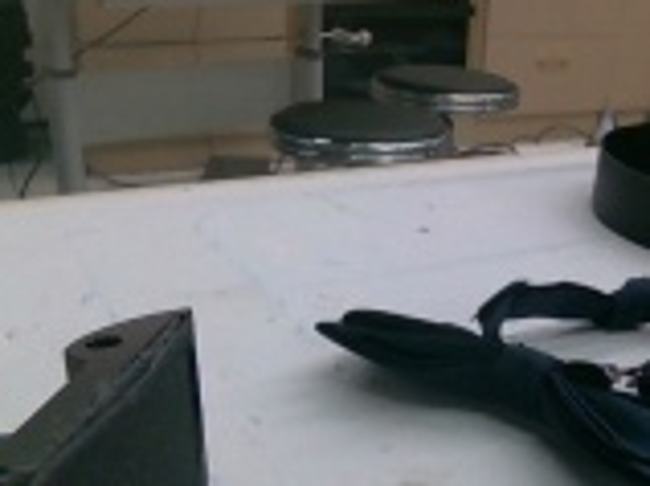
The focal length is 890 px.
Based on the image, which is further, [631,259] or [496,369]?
[631,259]

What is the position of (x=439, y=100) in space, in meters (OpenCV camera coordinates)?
(0.237, -0.285, 1.798)

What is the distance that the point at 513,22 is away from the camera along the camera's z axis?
2962mm

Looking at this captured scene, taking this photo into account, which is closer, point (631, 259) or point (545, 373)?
point (545, 373)

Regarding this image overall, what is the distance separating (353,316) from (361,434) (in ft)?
0.121

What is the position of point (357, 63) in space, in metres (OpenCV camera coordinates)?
(0.106, -0.506, 2.588)

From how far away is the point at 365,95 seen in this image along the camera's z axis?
2.582 metres

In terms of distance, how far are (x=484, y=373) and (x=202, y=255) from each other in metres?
0.156

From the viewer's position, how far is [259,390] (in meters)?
0.268

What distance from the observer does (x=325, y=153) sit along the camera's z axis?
1479 millimetres

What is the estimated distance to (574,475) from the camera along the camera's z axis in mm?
224

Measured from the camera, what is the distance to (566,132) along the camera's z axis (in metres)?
3.195

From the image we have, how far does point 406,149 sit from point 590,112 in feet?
6.458

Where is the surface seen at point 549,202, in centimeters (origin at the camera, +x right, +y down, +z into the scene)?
(11.6, -2.1, 44.7)

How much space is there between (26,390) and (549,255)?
216mm

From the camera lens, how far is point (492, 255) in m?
0.375

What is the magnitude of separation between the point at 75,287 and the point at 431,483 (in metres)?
0.171

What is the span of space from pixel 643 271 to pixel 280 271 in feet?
0.496

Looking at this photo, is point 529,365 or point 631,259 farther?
point 631,259

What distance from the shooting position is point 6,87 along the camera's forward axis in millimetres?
2724

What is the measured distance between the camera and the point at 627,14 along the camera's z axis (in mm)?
3155
